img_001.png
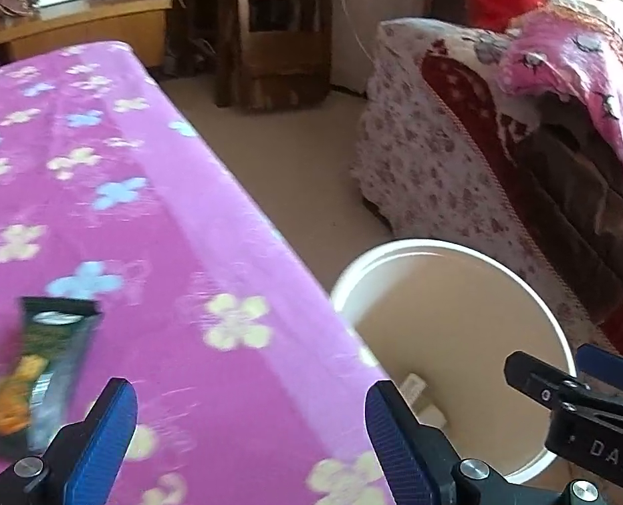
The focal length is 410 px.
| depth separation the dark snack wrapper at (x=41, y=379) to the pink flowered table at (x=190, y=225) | 12.3 cm |
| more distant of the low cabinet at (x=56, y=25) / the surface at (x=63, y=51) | The low cabinet at (x=56, y=25) |
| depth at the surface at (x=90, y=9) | 99.9 cm |
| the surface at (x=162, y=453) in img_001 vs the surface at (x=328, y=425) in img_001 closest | The surface at (x=162, y=453) in img_001 |
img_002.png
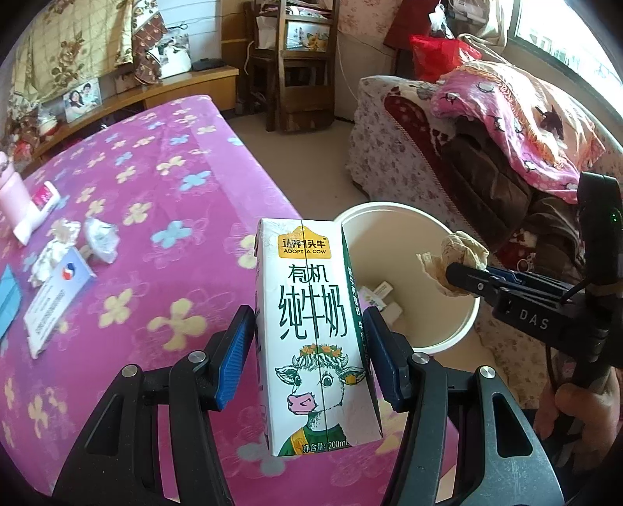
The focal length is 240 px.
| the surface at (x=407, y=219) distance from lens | 40.4 cm |
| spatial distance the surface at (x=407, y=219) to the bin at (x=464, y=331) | 22.1 cm |
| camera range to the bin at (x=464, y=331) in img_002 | 26.4 cm |
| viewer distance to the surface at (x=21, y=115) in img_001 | 35.8 cm |
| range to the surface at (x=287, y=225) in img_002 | 12.4 cm |
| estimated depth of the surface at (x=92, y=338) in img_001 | 19.1 cm |
